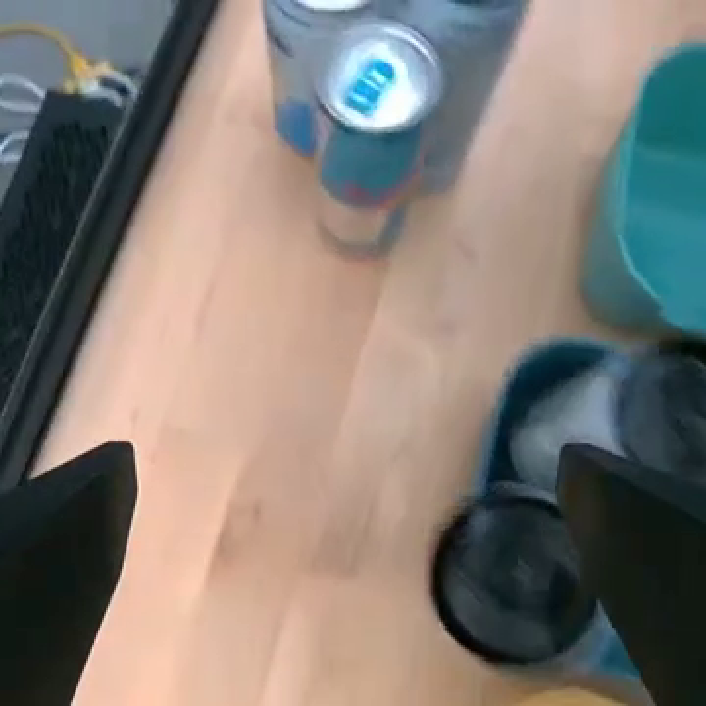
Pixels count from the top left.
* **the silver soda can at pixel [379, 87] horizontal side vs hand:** Right.
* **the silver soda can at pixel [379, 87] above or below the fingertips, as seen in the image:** Above.
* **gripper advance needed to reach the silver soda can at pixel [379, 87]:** 18.2 cm.
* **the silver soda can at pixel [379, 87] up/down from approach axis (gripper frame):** Up by 7.1 cm.
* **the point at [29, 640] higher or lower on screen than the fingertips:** Lower.
